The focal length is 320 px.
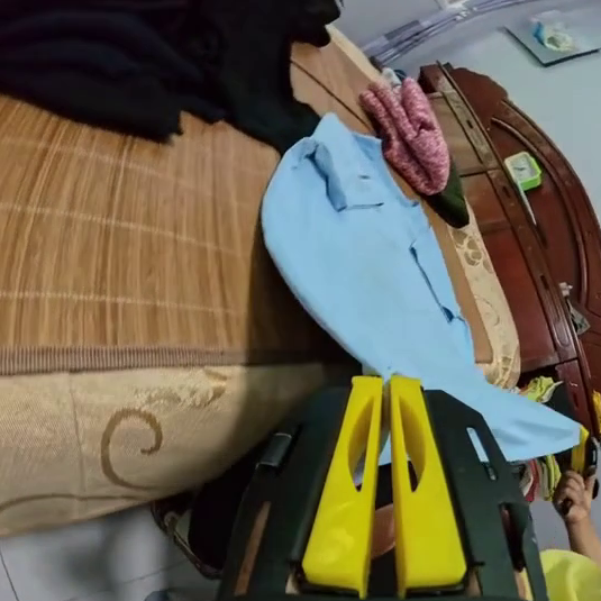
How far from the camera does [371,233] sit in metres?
0.59

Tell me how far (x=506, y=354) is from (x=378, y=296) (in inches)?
32.58

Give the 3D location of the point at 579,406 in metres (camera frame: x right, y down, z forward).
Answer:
(1.116, 0.367, 0.891)

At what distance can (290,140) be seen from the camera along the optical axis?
49.8 centimetres

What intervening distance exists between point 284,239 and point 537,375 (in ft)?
3.98

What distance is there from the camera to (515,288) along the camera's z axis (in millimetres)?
1145

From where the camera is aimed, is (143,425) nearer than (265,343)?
Yes

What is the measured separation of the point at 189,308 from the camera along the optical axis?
26.5 centimetres

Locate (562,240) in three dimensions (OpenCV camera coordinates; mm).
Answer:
(1210, -374, 1193)

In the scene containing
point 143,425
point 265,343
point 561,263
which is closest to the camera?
point 143,425

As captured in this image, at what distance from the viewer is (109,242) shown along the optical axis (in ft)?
0.77

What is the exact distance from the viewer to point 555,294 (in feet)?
3.49

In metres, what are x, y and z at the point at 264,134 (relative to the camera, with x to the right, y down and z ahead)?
(-0.062, -0.247, 0.456)

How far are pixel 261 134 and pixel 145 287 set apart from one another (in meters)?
0.32

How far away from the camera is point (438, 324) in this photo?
652 mm

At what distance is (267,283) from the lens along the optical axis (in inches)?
13.64

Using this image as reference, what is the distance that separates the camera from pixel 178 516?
565 millimetres

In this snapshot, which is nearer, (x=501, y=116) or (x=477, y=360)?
(x=477, y=360)

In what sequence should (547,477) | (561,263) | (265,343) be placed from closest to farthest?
(265,343) < (547,477) < (561,263)

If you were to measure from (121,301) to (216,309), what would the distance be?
84 millimetres

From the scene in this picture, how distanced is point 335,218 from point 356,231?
0.05 meters

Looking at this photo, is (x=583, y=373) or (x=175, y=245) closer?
(x=175, y=245)

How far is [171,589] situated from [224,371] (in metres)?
0.65
